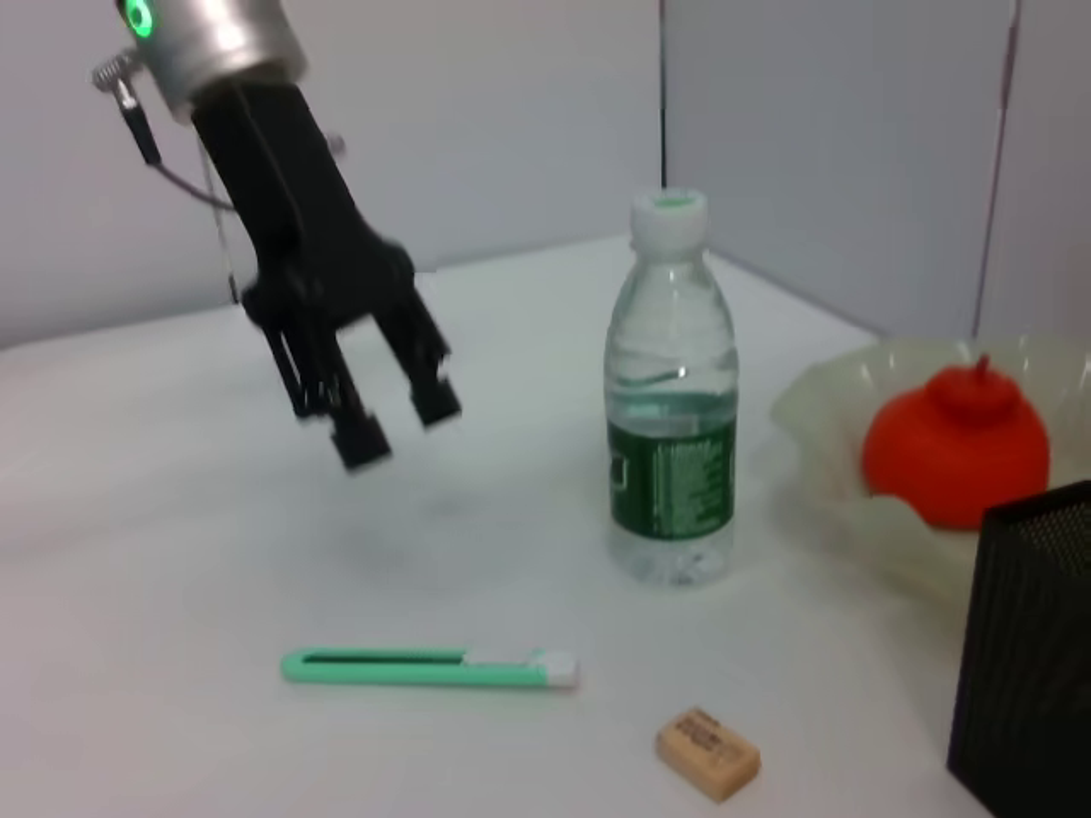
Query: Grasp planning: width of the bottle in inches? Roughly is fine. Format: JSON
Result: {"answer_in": 2}
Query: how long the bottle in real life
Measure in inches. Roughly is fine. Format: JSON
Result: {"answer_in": 7}
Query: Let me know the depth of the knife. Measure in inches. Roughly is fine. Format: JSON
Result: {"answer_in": 17}
